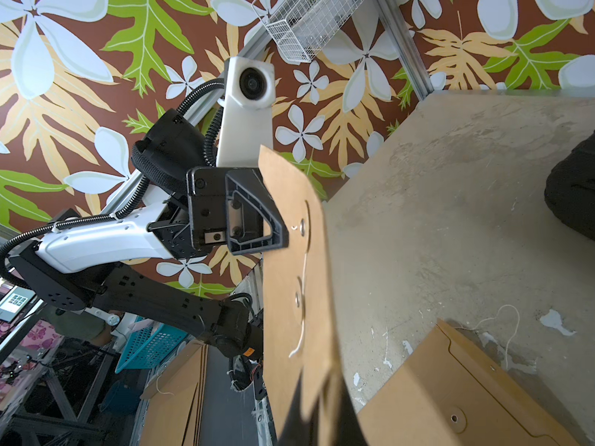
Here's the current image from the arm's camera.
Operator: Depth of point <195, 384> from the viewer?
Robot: 68.7 cm.
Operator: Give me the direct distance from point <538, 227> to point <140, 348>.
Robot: 107.9 cm.
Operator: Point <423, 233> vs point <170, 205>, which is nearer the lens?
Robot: Point <170, 205>.
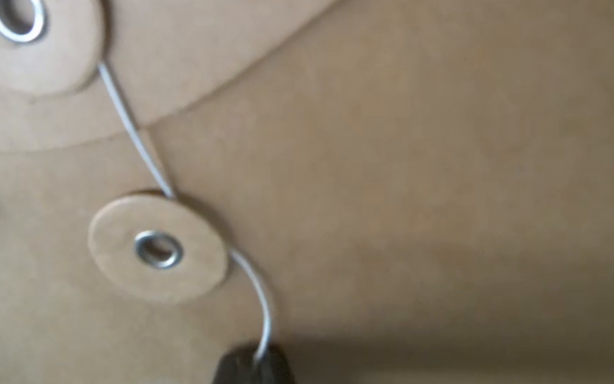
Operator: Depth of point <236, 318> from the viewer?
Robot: 8.8 cm.
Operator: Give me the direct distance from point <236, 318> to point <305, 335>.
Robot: 1.3 cm.
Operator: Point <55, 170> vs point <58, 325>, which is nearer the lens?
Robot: Point <55, 170>.
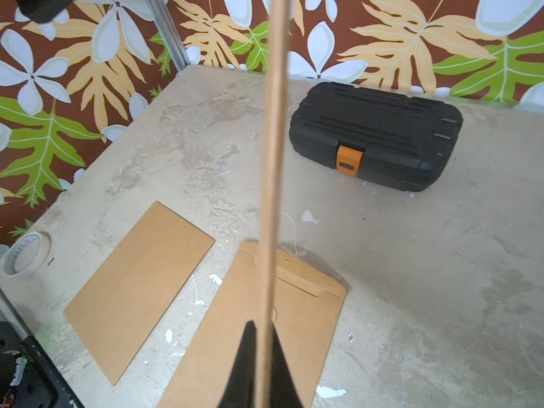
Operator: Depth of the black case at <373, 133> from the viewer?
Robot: 37.3 cm.
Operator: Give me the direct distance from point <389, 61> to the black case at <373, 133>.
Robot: 22.5 cm.
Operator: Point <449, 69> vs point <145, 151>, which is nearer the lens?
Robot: Point <449, 69>.
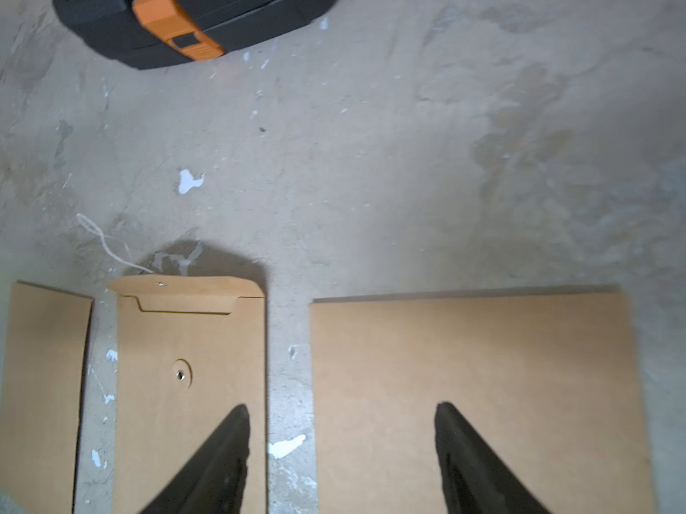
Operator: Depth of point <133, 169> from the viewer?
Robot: 29.1 cm.
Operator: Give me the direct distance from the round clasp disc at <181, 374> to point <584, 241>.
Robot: 30.2 cm.
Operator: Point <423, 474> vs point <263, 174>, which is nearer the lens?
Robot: Point <423, 474>.
